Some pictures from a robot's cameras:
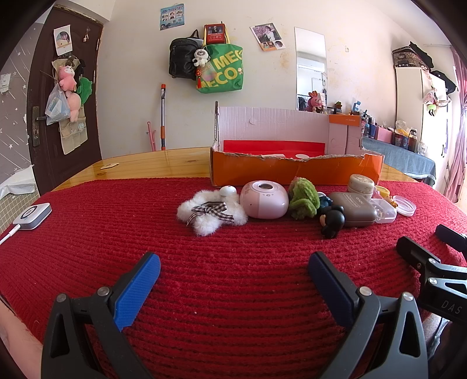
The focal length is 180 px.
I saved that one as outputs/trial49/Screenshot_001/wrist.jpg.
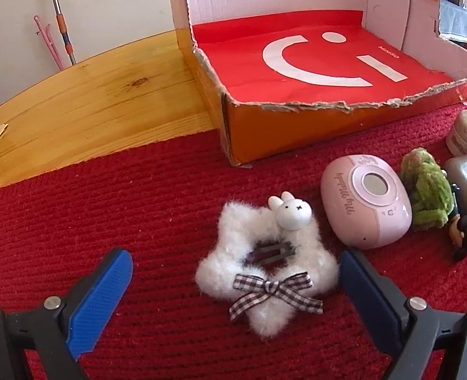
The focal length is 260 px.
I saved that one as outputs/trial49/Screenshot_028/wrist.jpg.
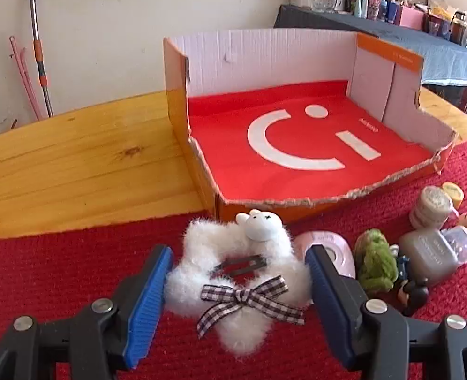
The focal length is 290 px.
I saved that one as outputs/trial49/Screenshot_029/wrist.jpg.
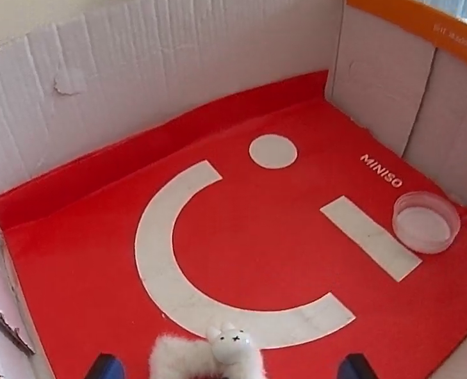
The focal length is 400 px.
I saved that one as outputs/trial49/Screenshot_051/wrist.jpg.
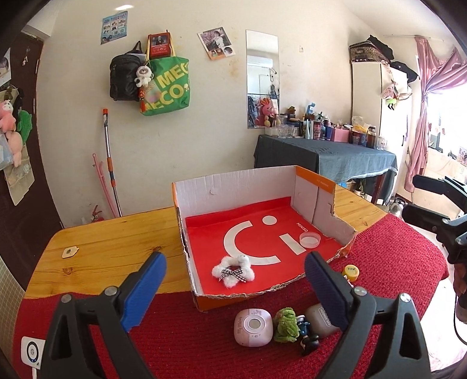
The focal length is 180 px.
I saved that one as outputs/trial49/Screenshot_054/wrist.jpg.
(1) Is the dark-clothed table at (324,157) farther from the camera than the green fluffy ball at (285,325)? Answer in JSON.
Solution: {"value": true}
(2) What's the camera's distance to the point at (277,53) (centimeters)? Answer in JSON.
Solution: {"value_cm": 119.2}
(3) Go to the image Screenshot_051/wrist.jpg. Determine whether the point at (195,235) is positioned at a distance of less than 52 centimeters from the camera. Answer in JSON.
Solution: {"value": true}
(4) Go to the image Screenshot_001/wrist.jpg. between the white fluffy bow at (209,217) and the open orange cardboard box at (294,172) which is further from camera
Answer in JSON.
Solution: {"value": "open orange cardboard box"}
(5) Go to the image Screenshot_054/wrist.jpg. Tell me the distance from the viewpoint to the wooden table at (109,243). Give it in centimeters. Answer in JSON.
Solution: {"value_cm": 33.1}
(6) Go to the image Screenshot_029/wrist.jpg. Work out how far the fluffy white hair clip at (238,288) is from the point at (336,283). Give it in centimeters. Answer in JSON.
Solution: {"value_cm": 3.8}
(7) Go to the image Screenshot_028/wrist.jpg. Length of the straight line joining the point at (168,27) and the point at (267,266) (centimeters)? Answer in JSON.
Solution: {"value_cm": 129.9}
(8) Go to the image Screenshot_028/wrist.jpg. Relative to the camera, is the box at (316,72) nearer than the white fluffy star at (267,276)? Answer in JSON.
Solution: {"value": false}
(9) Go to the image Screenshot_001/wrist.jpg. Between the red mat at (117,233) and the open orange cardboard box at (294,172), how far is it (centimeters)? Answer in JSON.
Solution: {"value_cm": 20.7}
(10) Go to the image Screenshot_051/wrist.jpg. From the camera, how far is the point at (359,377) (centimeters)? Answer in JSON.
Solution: {"value_cm": 8.9}
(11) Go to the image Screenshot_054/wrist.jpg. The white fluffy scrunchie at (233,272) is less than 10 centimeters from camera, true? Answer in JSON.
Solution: {"value": false}
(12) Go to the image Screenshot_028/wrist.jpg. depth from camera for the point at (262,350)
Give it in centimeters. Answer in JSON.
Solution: {"value_cm": 9.2}
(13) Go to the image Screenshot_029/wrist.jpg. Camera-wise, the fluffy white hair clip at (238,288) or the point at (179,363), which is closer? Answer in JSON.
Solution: {"value": "fluffy white hair clip at (238,288)"}
